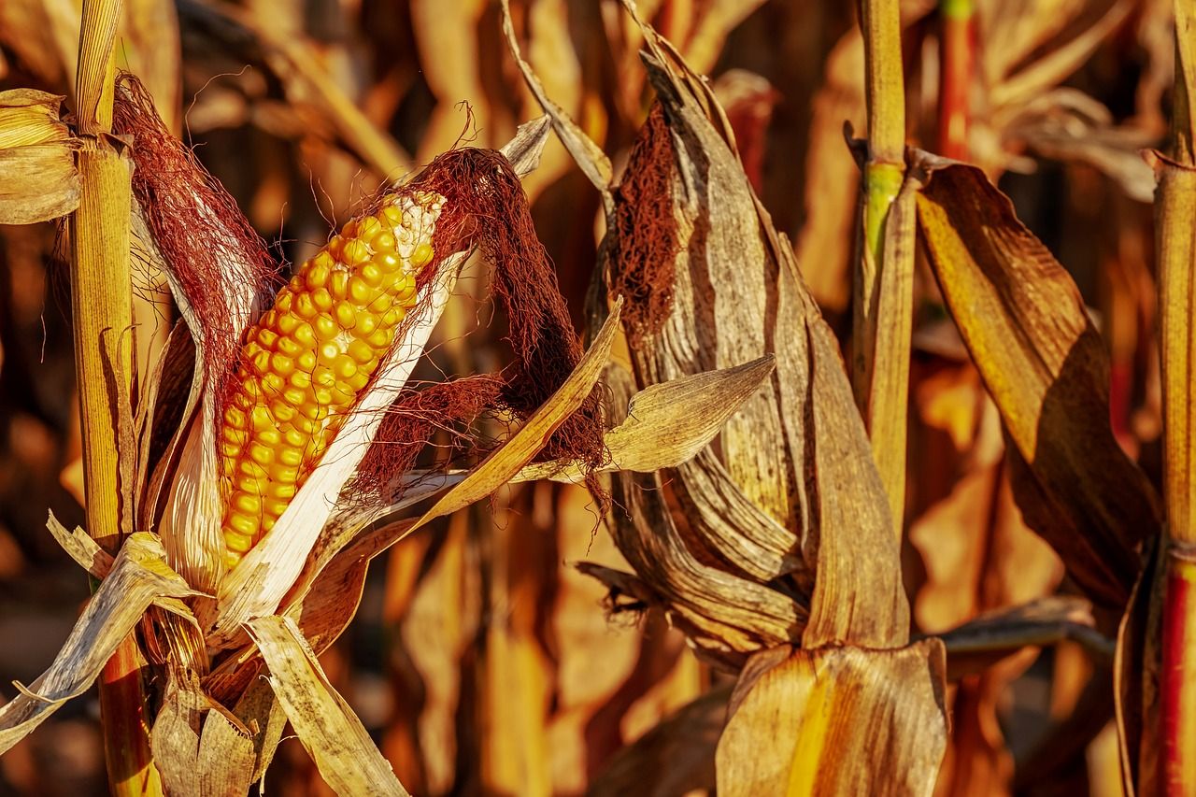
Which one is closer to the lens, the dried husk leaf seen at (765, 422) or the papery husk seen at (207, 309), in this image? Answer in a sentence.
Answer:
The papery husk is closest.
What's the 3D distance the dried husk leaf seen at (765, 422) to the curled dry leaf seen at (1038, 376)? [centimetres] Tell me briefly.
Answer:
Best guess: 14.3 centimetres.
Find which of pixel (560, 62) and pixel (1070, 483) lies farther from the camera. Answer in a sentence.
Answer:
Pixel (560, 62) sits farther back.
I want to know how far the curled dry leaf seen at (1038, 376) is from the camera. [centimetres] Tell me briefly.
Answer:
Approximately 83.3 centimetres.
